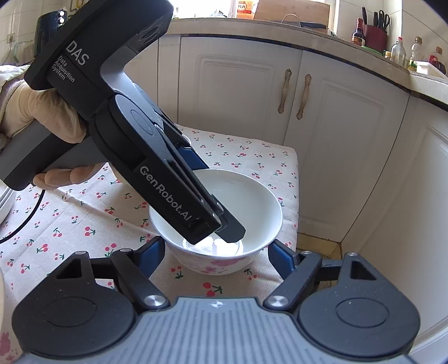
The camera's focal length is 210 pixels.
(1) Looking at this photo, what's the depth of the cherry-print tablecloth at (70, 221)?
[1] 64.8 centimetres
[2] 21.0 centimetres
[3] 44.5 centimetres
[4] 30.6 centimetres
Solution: 2
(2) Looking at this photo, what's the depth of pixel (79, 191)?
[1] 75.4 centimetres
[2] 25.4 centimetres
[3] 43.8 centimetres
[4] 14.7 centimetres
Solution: 2
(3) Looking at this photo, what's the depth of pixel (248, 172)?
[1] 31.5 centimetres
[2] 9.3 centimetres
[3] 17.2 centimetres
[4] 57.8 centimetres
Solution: 1
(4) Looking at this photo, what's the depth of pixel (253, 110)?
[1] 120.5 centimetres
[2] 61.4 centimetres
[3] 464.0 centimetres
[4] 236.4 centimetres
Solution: 2
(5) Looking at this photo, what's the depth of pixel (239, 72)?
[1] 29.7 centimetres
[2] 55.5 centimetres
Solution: 2
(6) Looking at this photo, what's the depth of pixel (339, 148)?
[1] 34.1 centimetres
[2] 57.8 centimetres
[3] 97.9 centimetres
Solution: 2
